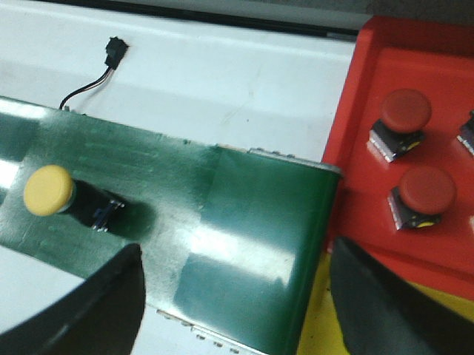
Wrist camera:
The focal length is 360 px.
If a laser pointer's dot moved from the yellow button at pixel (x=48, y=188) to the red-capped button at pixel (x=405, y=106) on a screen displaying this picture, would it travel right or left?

right

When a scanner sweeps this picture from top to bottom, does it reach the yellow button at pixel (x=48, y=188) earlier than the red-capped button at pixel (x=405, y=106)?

no

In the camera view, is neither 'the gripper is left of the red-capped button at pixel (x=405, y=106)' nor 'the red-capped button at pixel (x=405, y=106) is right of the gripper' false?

yes

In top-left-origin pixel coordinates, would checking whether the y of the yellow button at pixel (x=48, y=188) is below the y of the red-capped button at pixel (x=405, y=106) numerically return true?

no

